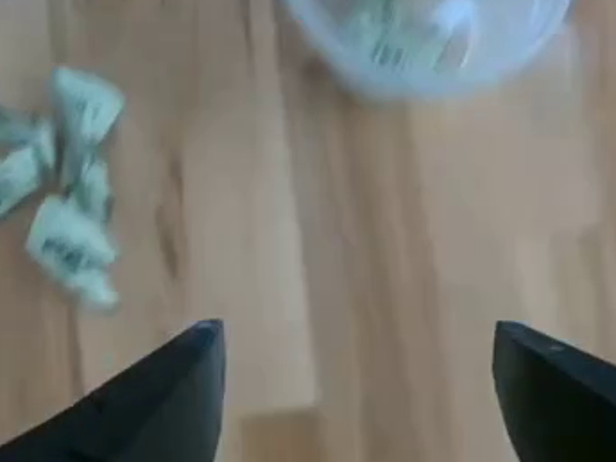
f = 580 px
Question: What's the depth to the point at column 443, row 262 (metres)? Answer in JSON.
Answer: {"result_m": 0.235}

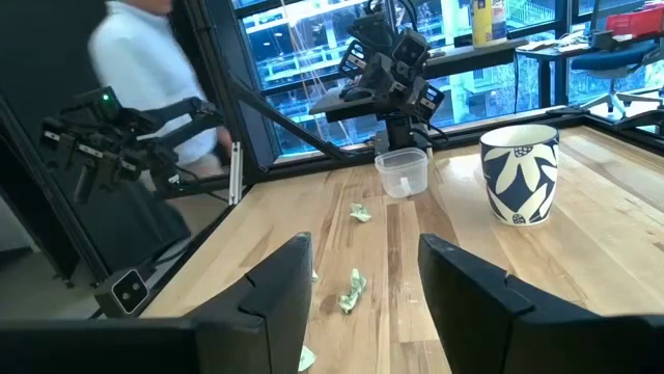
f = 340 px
Question: What's the depth to the point at column 113, row 286 (metres)? Answer in JSON.
Answer: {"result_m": 0.388}

